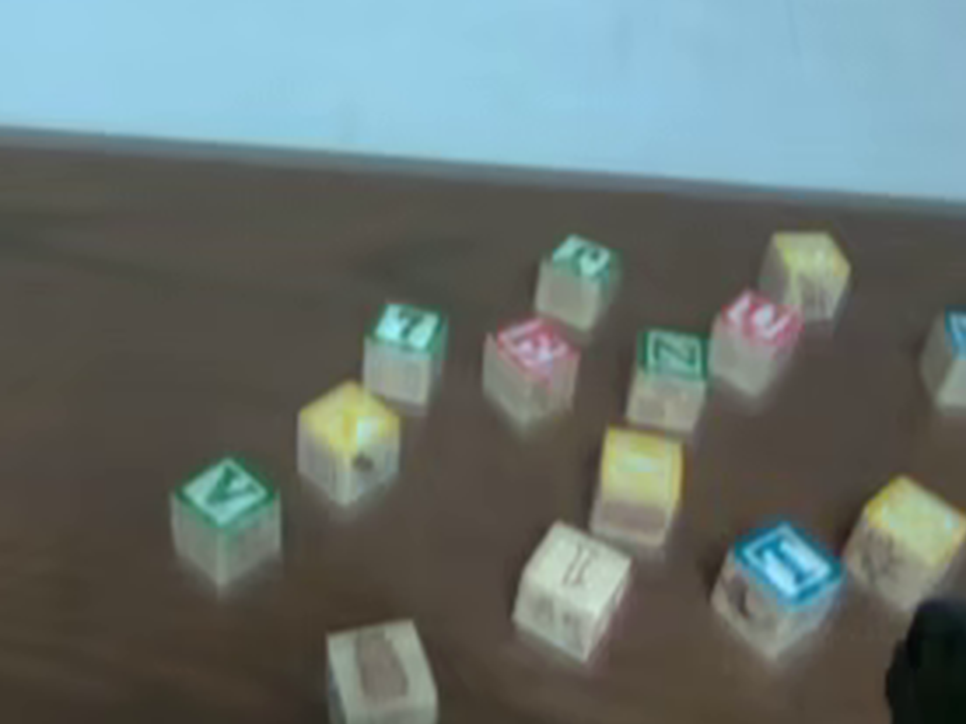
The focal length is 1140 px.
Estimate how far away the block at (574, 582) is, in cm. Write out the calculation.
Actual size ≈ 4.1 cm
Endpoints: (543, 644), (595, 541)
Size in the image = √((595 − 543)² + (644 − 541)²) = 115 px
Depth = focal length × actual size ÷ size in the image = 1140 × 4.1 ÷ 115 = 40.6 cm
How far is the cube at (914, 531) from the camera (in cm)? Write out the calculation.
Actual size ≈ 4.3 cm
Endpoints: (873, 593), (937, 497)
Size in the image = √((937 − 873)² + (593 − 497)²) = 115 px
Depth = focal length × actual size ÷ size in the image = 1140 × 4.3 ÷ 115 = 42.6 cm
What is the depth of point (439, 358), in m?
0.50
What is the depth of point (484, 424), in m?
0.50
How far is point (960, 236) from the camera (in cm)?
62.1
